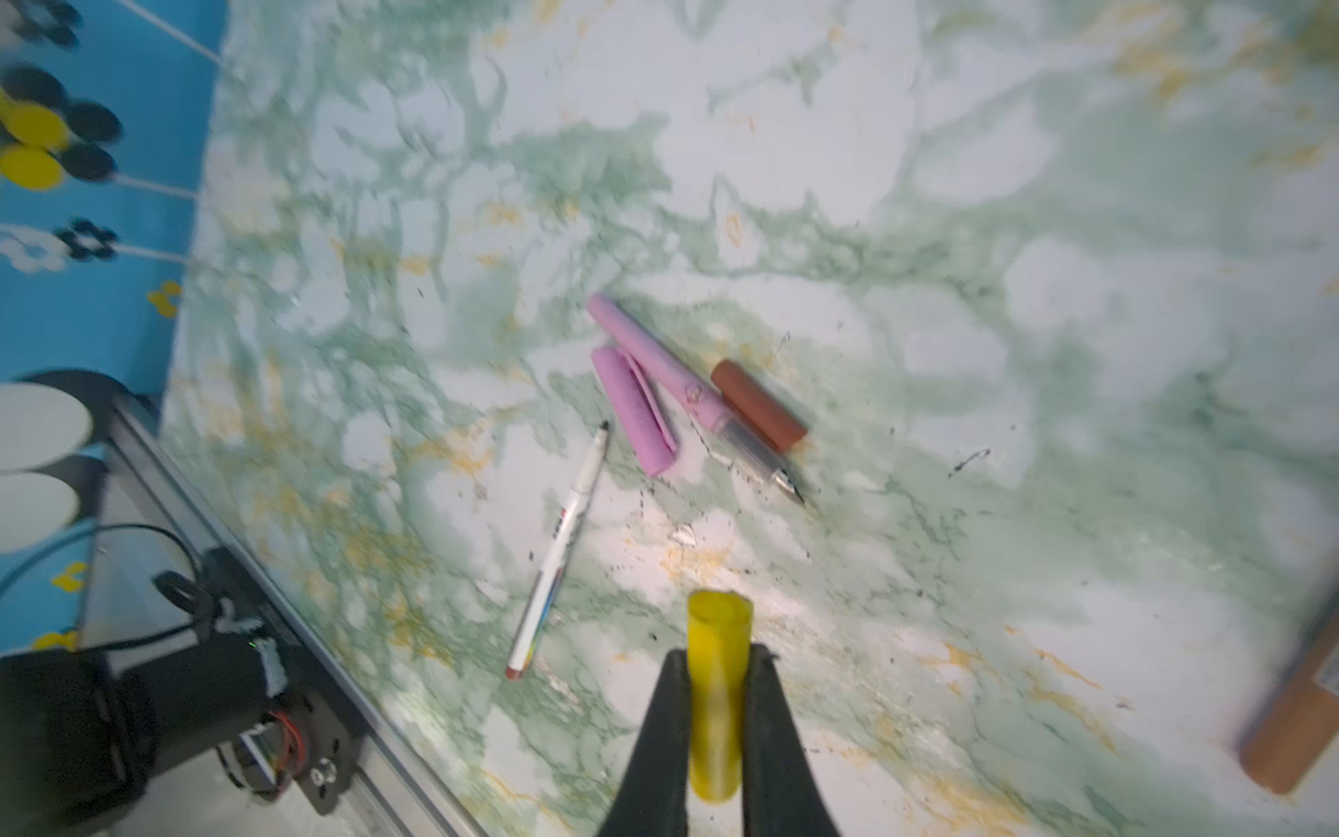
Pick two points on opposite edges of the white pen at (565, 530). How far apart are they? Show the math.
Real size ≈ 13.2 cm
Edge pixels: (511, 679), (606, 421)
Apparent size = sqrt((606 - 511)^2 + (679 - 421)^2) = 275 px
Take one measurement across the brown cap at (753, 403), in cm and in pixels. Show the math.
Real size ≈ 4.1 cm
Edge pixels: (715, 368), (795, 443)
Apparent size = sqrt((795 - 715)^2 + (443 - 368)^2) = 110 px
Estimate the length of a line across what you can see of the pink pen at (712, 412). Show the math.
Real size ≈ 11.9 cm
Edge pixels: (590, 297), (802, 498)
Apparent size = sqrt((802 - 590)^2 + (498 - 297)^2) = 292 px
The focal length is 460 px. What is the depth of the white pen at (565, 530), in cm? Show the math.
Depth = focal length * real size / apparent size = 460 * 13.2 / 275 = 22.1 cm
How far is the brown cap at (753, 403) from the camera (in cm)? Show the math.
Depth = focal length * real size / apparent size = 460 * 4.1 / 110 = 17.1 cm
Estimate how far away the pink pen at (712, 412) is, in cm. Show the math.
Depth = focal length * real size / apparent size = 460 * 11.9 / 292 = 18.7 cm
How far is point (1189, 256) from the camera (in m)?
0.13
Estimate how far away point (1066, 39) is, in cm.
14.3
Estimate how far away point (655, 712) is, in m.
0.07
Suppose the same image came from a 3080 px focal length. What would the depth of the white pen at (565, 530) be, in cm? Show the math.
Depth = focal length * real size / apparent size = 3080 * 13.2 / 275 = 147.8 cm
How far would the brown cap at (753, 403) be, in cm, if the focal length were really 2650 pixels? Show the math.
Depth = focal length * real size / apparent size = 2650 * 4.1 / 110 = 98.8 cm
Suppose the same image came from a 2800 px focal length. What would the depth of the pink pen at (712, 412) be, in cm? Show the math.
Depth = focal length * real size / apparent size = 2800 * 11.9 / 292 = 114.1 cm
